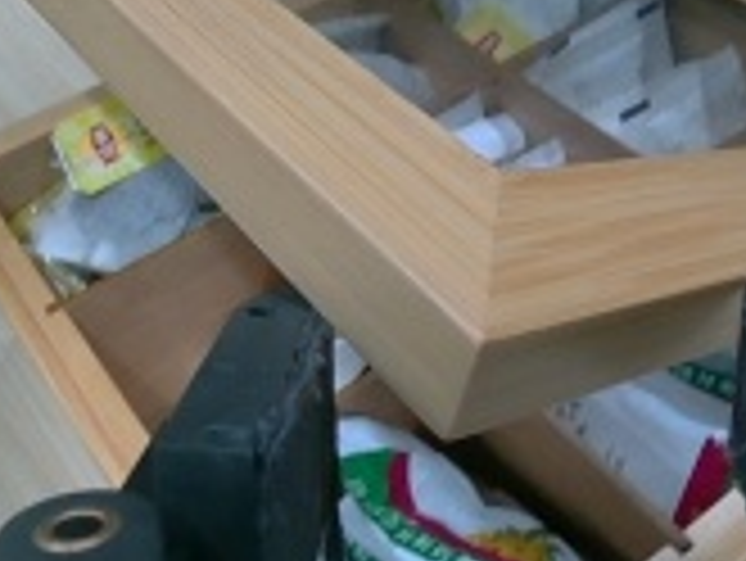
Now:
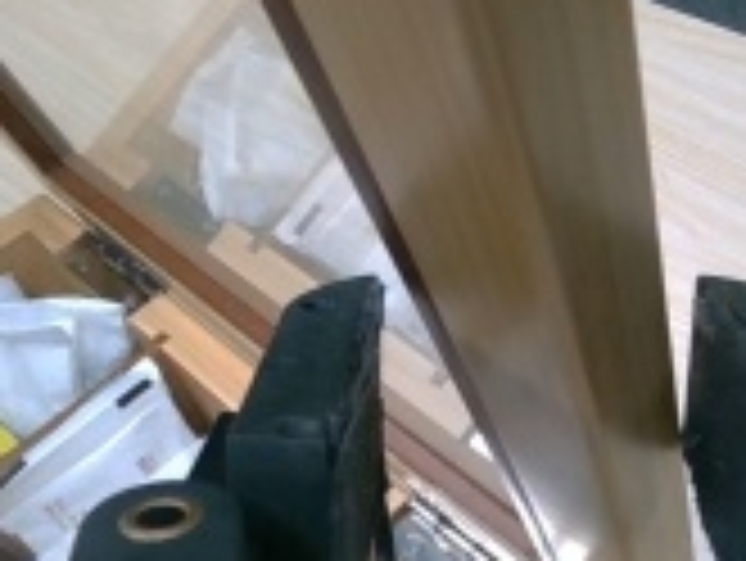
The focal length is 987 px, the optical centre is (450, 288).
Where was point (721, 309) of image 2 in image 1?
on the gripper
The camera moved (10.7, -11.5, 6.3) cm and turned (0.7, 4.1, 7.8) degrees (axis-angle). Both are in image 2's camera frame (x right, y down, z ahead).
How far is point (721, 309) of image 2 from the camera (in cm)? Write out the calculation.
In image 1: it moves with the camera, so can't triangulate
Depth ≈ 9.7 cm
